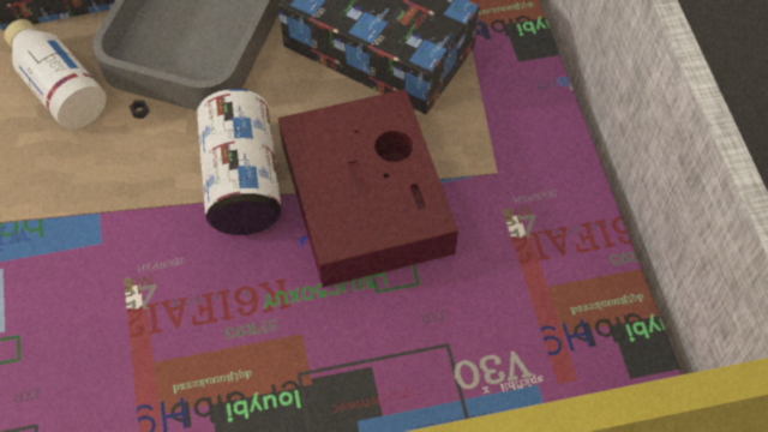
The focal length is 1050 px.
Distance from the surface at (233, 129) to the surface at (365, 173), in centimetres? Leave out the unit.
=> 12.3
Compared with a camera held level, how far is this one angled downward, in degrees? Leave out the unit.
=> 59
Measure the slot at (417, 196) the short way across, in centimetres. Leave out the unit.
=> 0.8
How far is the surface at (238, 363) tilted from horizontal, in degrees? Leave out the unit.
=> 0
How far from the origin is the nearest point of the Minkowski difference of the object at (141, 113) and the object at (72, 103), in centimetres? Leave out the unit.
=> 2.2
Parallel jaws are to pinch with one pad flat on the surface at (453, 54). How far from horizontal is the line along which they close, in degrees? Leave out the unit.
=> 1
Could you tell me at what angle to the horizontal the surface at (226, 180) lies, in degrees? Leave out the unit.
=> 19
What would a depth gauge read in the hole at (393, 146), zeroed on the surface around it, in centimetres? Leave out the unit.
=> 3.5
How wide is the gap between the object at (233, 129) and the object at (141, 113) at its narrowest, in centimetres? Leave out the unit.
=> 6.3
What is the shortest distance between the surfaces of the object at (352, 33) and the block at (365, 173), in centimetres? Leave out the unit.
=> 1.0
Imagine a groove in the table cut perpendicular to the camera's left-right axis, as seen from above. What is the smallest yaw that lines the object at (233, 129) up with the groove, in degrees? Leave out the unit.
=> 9
